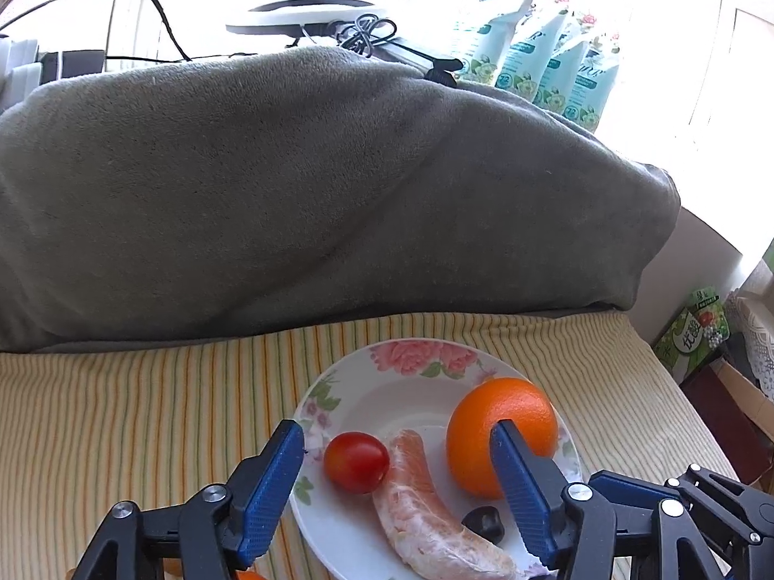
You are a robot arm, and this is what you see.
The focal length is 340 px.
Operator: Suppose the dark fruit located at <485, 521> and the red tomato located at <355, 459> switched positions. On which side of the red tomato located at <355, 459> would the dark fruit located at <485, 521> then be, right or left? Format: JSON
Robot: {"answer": "left"}
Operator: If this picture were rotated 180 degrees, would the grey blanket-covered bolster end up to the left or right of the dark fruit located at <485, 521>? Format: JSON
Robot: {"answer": "right"}
